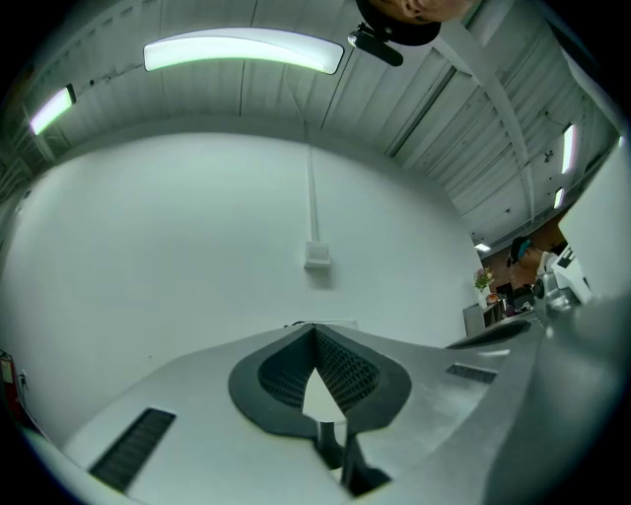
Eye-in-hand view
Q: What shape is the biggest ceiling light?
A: It's a long strip that looks curved in this view.
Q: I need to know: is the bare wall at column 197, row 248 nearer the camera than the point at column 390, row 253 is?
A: Yep.
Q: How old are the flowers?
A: I can't tell the age of the flowers from a photo.
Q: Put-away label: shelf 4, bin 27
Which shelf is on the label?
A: Shelf 4
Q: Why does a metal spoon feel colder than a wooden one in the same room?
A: Metal conducts heat away from your hand faster than wood does.
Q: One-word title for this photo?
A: Workshop
